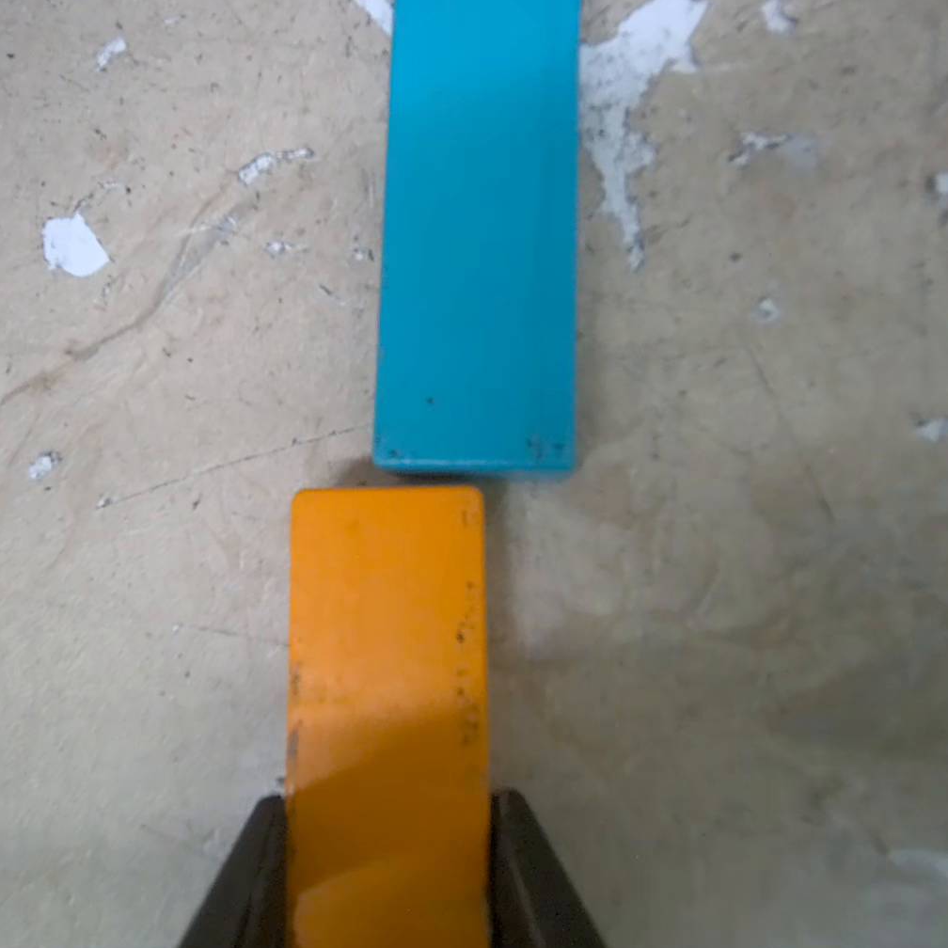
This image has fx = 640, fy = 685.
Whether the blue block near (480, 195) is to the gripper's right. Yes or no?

yes

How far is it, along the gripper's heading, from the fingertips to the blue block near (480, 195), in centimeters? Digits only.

3.9

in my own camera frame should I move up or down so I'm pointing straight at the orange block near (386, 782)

up

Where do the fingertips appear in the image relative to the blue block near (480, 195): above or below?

below

